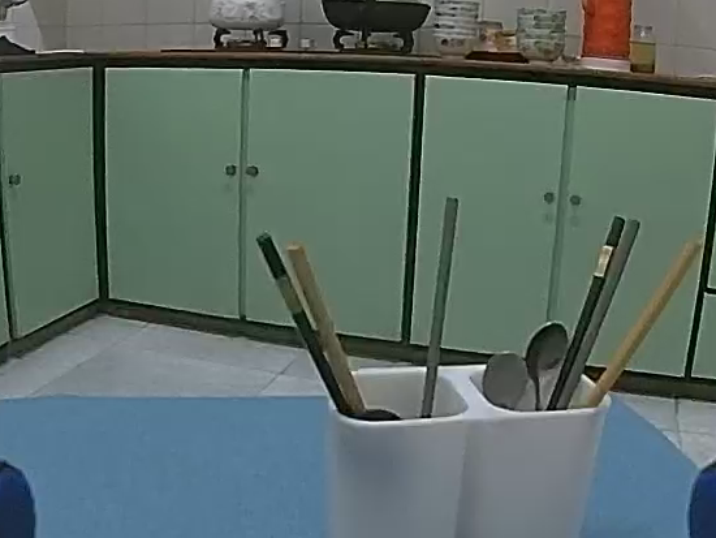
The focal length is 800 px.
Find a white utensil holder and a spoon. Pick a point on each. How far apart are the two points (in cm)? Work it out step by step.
White utensil holder: at (391, 470), depth ≈ 38.8 cm
Spoon: at (542, 353), depth ≈ 45.4 cm
Difference in the image plane ≈ 10.3 cm
Depth difference = 45.4 - 38.8 = 6.6 cm
Total distance = sqrt(difference in the image plane^2 + depth difference^2) = sqrt(10.3^2 + 6.6^2) = 12.2 cm
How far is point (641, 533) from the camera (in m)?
0.49
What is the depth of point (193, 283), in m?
2.22
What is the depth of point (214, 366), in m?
2.02
